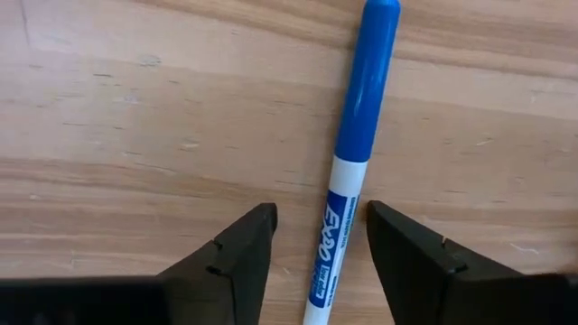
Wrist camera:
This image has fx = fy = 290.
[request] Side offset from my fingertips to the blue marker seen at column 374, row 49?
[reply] right: 0.013 m
